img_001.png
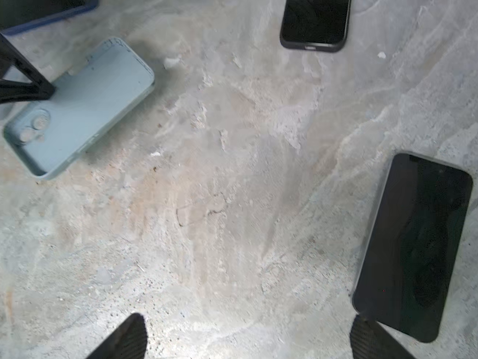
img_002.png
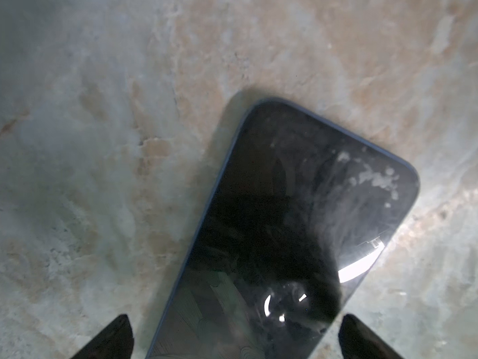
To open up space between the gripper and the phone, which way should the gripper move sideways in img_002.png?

left

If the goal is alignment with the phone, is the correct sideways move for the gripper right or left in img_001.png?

right

